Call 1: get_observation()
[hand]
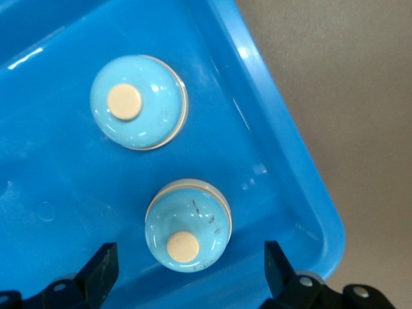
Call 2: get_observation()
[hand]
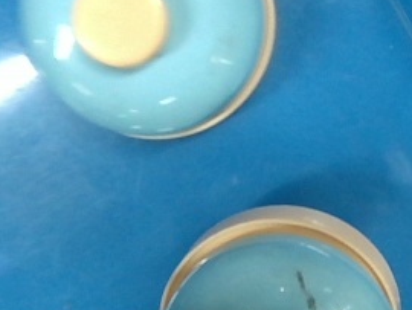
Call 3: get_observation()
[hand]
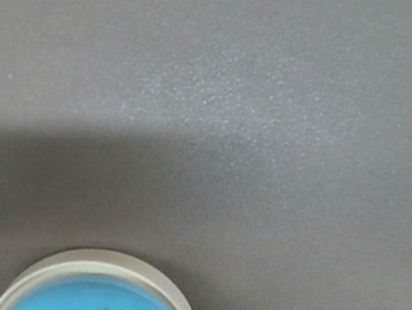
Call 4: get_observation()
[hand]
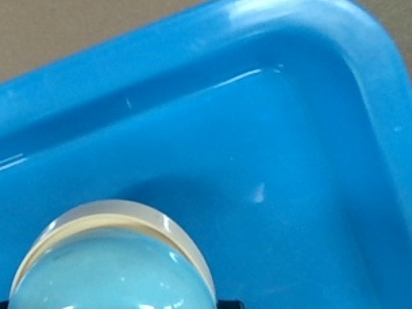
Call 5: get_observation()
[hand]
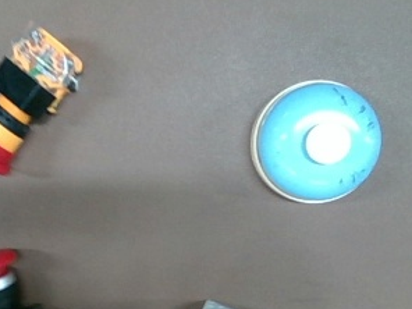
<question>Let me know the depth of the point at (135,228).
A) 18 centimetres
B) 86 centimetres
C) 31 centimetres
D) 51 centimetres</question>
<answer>C</answer>
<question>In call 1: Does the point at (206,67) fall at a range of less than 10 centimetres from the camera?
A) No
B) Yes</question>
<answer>A</answer>
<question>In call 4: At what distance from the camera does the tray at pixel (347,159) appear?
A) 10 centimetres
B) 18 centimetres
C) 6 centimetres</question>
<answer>B</answer>
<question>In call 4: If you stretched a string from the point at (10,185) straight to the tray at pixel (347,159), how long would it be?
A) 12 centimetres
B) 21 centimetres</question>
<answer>A</answer>
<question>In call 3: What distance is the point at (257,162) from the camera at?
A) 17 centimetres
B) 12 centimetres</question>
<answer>A</answer>
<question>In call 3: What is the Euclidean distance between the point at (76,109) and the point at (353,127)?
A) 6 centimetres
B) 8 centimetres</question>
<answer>B</answer>
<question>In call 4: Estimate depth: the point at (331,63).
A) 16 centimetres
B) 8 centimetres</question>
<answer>A</answer>
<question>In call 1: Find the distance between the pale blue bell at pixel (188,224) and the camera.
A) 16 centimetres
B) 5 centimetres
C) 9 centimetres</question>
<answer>A</answer>
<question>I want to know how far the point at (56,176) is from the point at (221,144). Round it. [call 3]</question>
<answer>5 centimetres</answer>
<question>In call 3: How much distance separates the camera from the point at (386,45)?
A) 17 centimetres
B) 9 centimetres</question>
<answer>A</answer>
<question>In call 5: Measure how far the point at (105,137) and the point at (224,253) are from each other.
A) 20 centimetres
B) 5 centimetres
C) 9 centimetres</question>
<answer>C</answer>
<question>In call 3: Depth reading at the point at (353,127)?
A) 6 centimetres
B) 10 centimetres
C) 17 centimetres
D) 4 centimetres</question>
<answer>C</answer>
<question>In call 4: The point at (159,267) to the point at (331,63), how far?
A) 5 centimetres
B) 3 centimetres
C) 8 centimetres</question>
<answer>C</answer>
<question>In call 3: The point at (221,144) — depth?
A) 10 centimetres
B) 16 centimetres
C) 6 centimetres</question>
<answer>B</answer>
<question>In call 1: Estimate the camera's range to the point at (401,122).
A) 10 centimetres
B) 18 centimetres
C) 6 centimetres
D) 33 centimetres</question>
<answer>B</answer>
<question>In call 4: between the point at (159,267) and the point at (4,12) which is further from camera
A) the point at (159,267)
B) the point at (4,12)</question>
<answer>B</answer>
